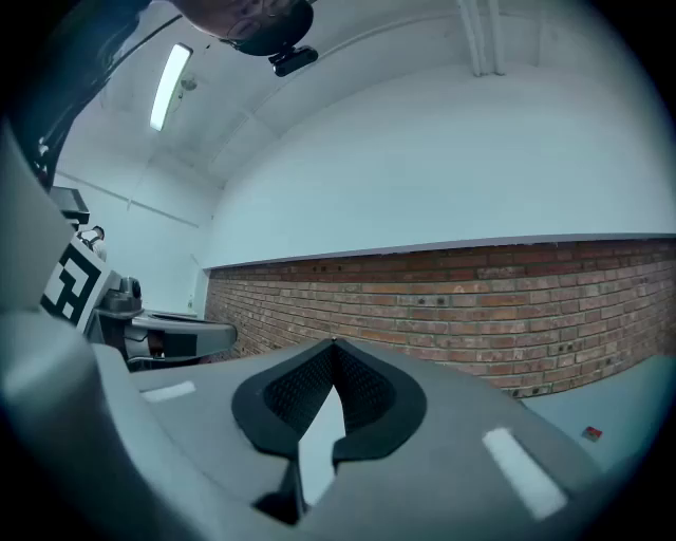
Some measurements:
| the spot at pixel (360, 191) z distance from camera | 779 mm. |
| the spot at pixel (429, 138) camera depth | 628 mm. |
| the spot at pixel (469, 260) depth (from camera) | 571 mm. |
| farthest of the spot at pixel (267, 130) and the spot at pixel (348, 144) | The spot at pixel (267, 130). |
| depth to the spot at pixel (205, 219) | 2220 mm. |
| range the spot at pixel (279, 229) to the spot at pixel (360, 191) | 631 mm. |
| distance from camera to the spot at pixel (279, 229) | 1083 mm. |
